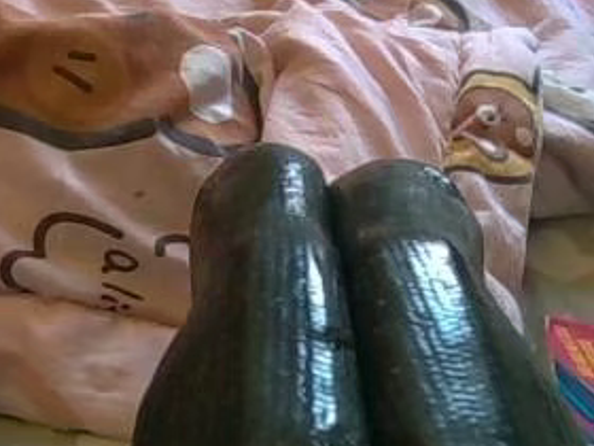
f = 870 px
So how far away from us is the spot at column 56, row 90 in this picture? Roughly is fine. The spot at column 56, row 90 sits about 36 centimeters away.
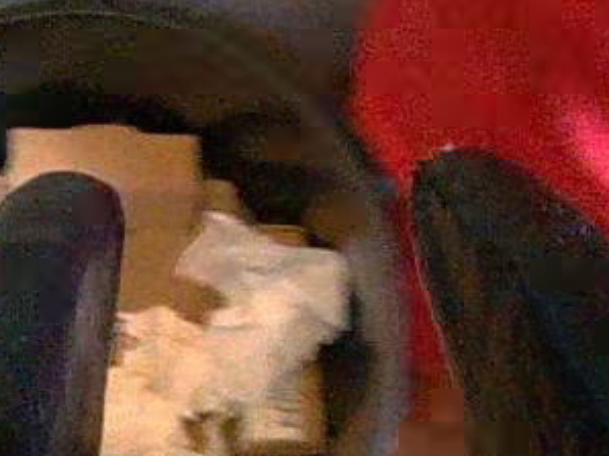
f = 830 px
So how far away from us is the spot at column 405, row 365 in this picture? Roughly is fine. The spot at column 405, row 365 sits about 34 centimeters away.
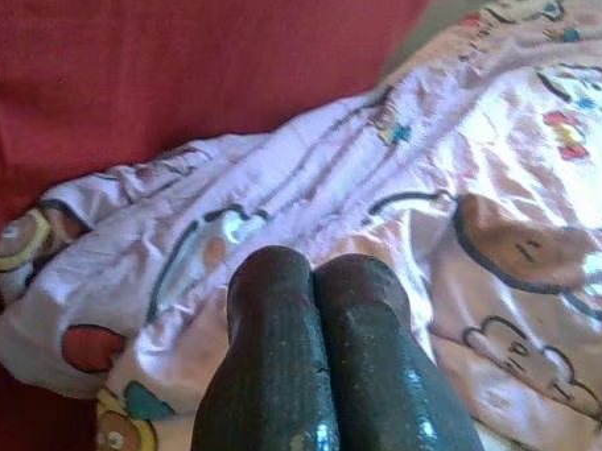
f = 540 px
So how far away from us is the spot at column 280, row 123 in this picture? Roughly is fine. The spot at column 280, row 123 sits about 70 centimeters away.
